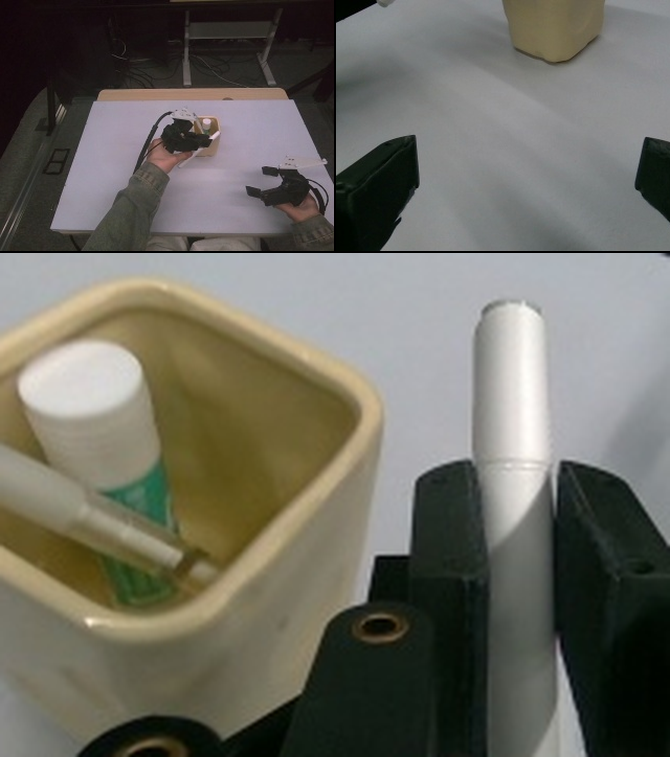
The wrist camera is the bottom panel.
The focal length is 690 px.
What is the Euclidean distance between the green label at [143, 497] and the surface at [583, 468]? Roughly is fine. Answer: 12 cm
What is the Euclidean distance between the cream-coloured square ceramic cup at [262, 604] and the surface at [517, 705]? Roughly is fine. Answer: 7 cm
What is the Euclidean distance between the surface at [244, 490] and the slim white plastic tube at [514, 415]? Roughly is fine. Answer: 14 cm
